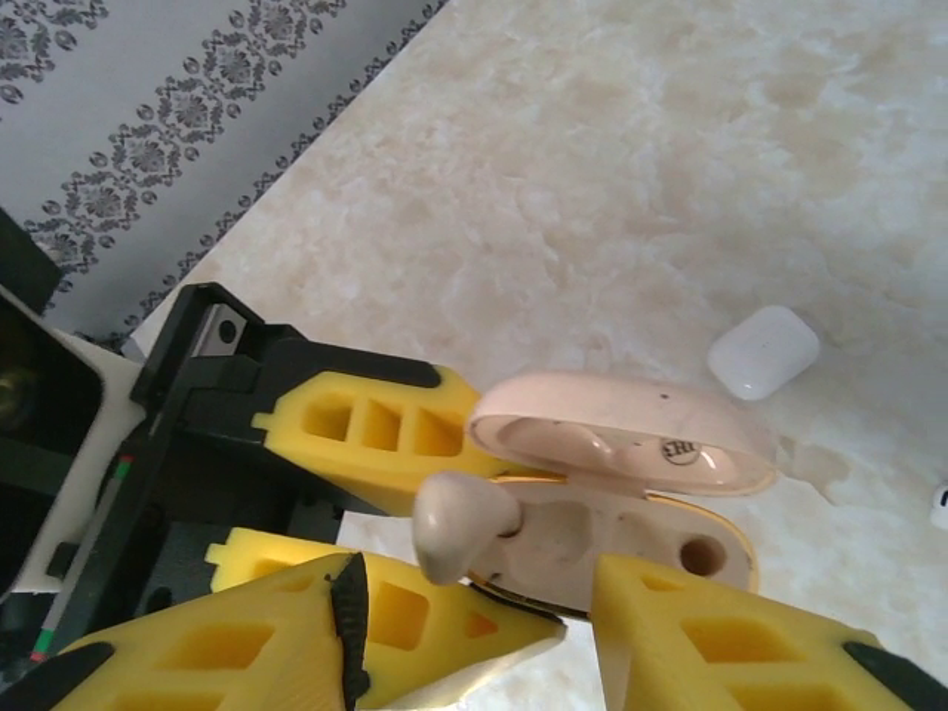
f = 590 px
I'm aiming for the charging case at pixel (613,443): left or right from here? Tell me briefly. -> Hmm, right.
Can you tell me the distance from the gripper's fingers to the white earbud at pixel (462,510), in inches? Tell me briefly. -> It measures 0.5 inches.
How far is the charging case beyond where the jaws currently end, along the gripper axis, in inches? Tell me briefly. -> The charging case: 0.6 inches.
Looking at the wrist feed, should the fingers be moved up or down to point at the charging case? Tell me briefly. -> Move up in the image.
